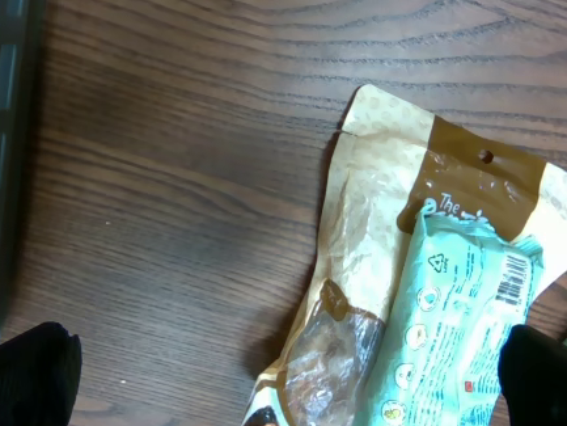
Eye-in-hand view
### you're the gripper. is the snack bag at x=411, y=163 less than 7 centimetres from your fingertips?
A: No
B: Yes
A

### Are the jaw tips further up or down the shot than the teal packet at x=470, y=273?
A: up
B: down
B

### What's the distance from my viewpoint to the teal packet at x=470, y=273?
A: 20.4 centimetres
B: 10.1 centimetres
A

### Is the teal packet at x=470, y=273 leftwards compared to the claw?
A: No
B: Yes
A

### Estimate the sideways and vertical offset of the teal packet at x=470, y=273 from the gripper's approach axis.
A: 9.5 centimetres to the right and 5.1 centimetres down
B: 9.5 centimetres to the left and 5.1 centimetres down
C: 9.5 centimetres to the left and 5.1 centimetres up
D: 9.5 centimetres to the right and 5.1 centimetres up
A

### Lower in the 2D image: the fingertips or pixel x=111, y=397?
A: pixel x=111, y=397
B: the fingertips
A

